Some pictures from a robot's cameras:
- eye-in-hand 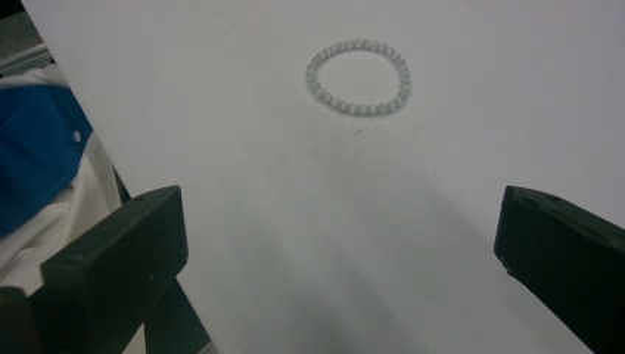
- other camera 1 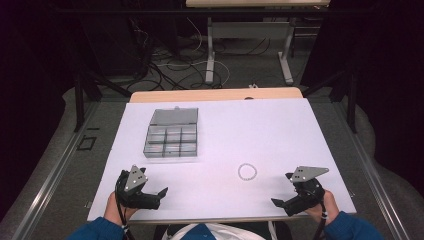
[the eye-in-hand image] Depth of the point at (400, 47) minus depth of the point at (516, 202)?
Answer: approximately 5.3 inches
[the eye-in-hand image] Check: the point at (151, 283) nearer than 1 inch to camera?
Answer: no
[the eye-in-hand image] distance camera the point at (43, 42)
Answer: approximately 9.7 inches
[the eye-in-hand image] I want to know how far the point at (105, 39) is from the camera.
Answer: approximately 8.8 inches
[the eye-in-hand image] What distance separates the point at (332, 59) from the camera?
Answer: approximately 8.3 inches
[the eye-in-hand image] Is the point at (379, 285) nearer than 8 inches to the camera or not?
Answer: yes
